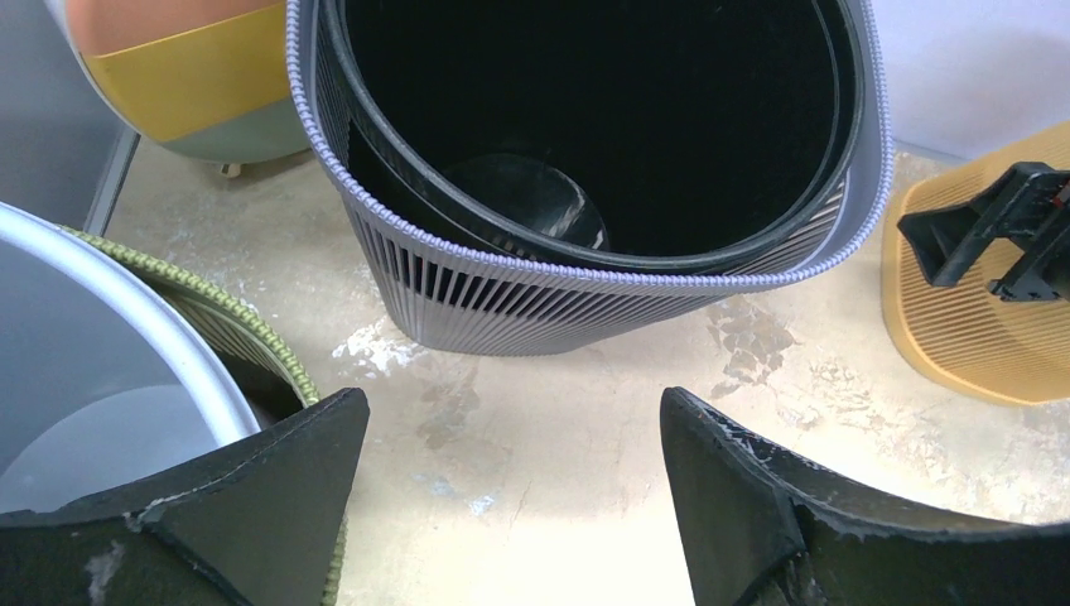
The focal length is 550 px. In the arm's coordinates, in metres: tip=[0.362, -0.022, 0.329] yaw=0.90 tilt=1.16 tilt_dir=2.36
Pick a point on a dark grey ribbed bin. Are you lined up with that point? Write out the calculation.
Dark grey ribbed bin: pixel (593, 190)
Where the gripper would land, going straight down: (438, 451)
Gap right in the picture ≈ 0.118 m
Gap up in the picture ≈ 0.221 m
Picture right, in the arm's axes = (cos(yaw), sin(yaw)) = (cos(0.90), sin(0.90)) = (0.622, 0.783)
Picture up, in the arm's axes = (-sin(yaw), cos(yaw)) = (-0.783, 0.622)
Move = gap right × picture right + gap up × picture up = 0.118 × (0.622, 0.783) + 0.221 × (-0.783, 0.622) = (-0.100, 0.230) m
New position = tip + move = (0.362, -0.022) + (-0.100, 0.230) = (0.262, 0.208) m
Distance to move = √((-0.100)² + 0.230²) = 0.251 m
Lined up (within 0.02 m)? 0.251 ≥ 0.02, so no
